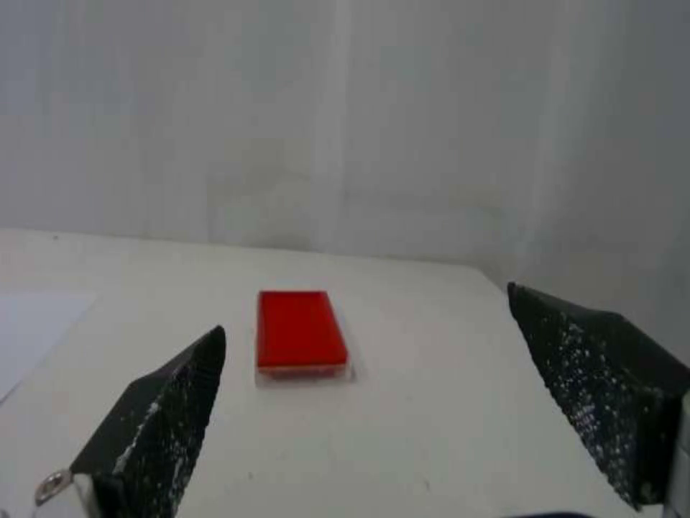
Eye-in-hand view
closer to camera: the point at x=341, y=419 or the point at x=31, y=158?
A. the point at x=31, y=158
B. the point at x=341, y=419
B

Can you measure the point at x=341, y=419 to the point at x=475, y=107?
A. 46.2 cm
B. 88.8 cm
A

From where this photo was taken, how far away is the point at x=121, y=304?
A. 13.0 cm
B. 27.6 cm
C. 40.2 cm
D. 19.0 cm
C

